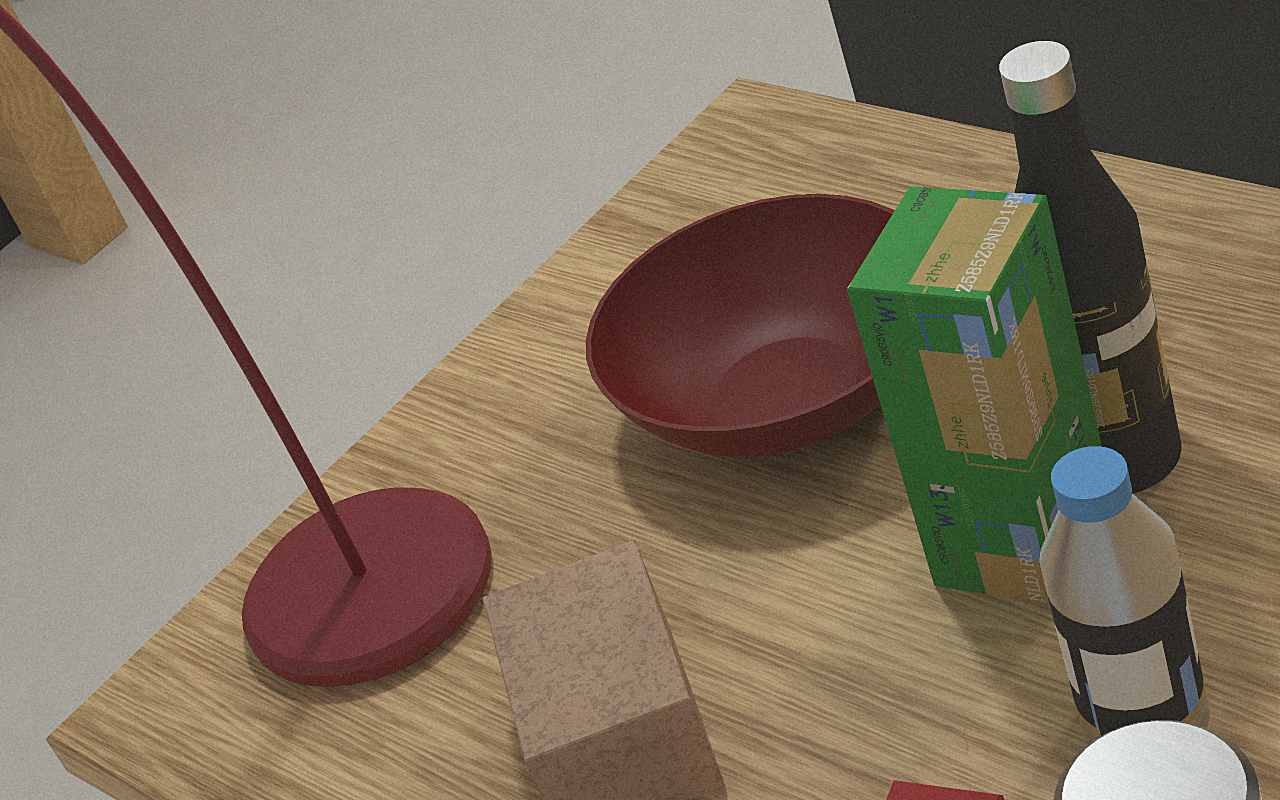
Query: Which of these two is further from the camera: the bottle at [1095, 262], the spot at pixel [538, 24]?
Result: The spot at pixel [538, 24].
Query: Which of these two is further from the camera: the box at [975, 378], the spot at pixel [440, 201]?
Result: The spot at pixel [440, 201].
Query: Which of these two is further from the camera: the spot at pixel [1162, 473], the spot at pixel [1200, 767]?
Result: The spot at pixel [1162, 473].
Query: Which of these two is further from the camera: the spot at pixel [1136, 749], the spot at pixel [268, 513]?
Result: The spot at pixel [268, 513].
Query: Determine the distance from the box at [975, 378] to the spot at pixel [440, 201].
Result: 1809 mm.
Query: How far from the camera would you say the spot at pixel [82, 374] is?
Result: 2710 mm.
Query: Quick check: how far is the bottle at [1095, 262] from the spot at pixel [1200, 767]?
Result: 268 mm.
